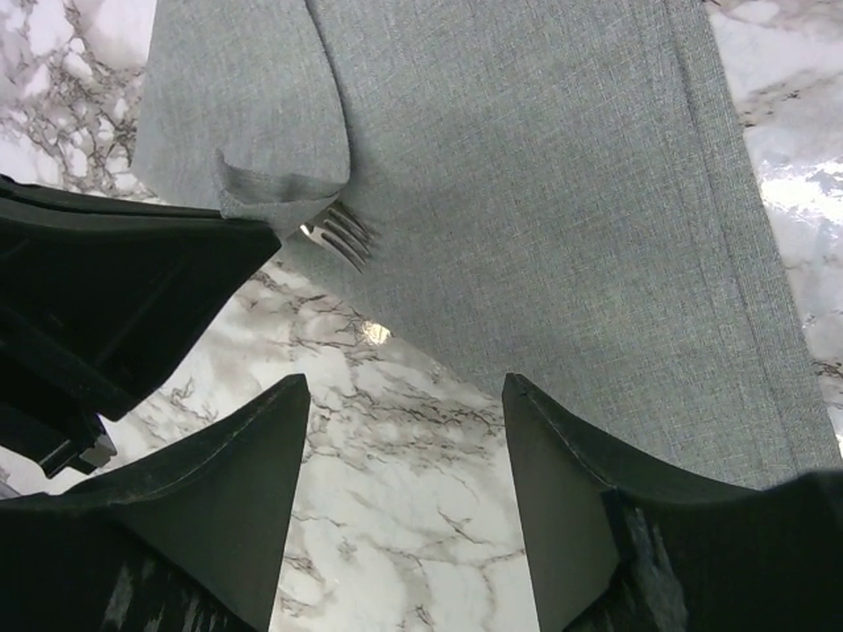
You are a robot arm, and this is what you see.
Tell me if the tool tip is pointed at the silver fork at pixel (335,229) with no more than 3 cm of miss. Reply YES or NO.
NO

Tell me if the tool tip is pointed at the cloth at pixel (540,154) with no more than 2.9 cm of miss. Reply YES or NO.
NO

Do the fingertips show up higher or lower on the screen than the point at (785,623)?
In the image, the fingertips appear higher than the point at (785,623).

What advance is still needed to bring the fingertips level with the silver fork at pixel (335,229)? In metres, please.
About 0.138 m, forward only.

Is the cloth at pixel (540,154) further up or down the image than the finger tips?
In the image, the cloth at pixel (540,154) appears further up.

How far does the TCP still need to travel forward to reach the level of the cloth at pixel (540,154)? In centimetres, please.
Approximately 11.8 cm.

